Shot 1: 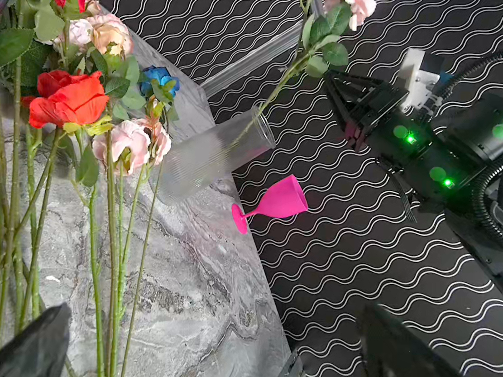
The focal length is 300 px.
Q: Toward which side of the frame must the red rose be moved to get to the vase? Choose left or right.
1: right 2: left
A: 1: right
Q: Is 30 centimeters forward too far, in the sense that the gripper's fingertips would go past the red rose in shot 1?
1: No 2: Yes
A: 2: Yes
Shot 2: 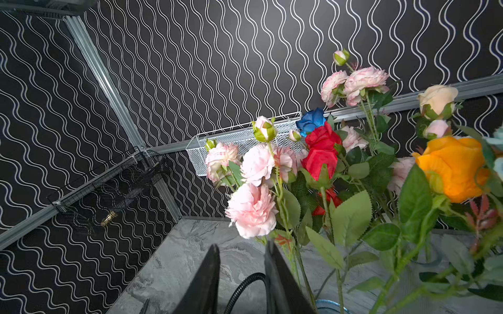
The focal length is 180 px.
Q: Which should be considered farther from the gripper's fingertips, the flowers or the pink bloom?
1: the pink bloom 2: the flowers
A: 2: the flowers
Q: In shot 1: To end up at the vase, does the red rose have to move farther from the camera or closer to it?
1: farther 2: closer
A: 1: farther
